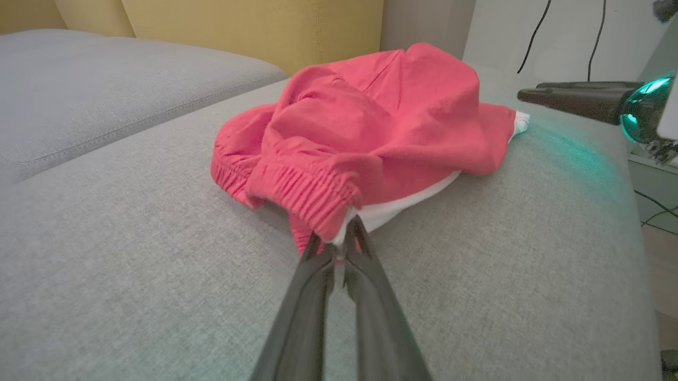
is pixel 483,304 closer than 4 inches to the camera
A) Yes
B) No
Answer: B) No
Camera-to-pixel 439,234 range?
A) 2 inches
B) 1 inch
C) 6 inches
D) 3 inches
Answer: C) 6 inches
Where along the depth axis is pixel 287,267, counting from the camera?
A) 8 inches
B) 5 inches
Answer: B) 5 inches
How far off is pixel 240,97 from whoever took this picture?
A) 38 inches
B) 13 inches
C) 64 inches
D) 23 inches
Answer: B) 13 inches
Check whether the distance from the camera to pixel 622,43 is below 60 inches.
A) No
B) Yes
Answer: B) Yes
